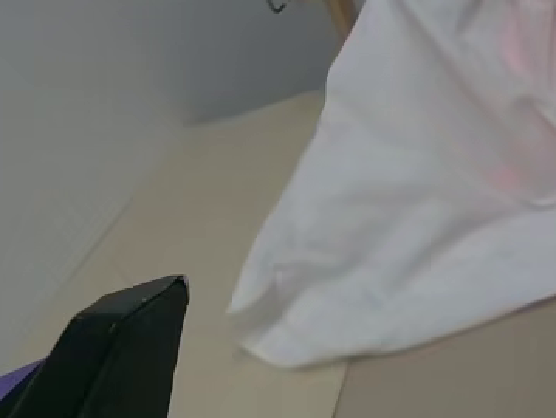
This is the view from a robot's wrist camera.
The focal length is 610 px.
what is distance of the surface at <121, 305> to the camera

I'd say 3 in.

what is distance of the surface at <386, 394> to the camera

I'd say 14 in.

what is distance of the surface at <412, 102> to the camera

I'd say 16 in.

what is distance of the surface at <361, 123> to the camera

I'd say 17 in.

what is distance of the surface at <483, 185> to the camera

I'd say 16 in.

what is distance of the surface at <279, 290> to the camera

I'd say 18 in.

